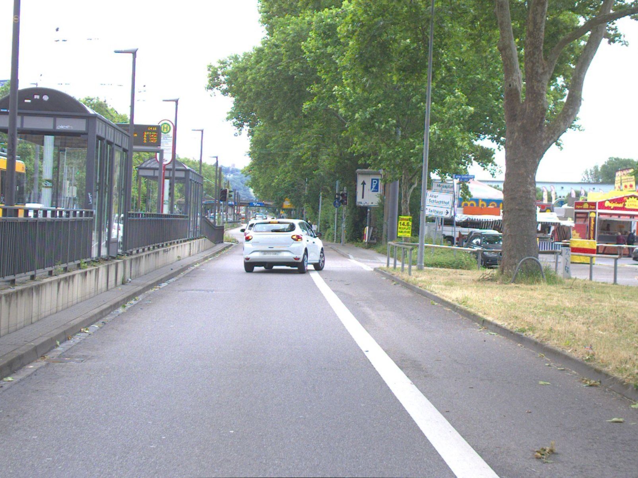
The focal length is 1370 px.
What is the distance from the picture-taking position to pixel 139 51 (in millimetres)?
30825

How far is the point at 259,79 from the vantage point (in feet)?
244

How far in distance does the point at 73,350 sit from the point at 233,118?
2415 inches

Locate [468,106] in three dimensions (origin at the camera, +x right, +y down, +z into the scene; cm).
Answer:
(613, -542, 5610)

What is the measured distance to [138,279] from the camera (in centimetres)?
2788

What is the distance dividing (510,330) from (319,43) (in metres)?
45.0

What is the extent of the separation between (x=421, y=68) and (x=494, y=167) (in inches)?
911

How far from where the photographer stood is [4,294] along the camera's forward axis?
589 inches

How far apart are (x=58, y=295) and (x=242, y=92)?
59676 mm

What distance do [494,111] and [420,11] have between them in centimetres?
1969

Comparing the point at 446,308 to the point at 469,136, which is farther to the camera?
the point at 469,136

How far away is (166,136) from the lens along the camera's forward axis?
127 feet

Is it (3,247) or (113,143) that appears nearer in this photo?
(3,247)

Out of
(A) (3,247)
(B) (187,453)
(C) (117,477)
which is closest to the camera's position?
(C) (117,477)

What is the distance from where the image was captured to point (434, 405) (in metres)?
11.3

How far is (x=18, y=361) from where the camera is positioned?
1284 cm

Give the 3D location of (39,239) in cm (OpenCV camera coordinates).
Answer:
(-351, 1, 1708)

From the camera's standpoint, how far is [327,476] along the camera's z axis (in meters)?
8.05

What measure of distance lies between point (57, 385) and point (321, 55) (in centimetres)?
4902

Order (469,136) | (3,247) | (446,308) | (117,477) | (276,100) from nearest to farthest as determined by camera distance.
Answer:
(117,477) → (3,247) → (446,308) → (469,136) → (276,100)

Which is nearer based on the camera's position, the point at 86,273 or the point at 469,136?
the point at 86,273

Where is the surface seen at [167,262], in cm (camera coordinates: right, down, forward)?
(-386, 59, 3483)

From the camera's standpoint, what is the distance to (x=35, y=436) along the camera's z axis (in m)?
9.28
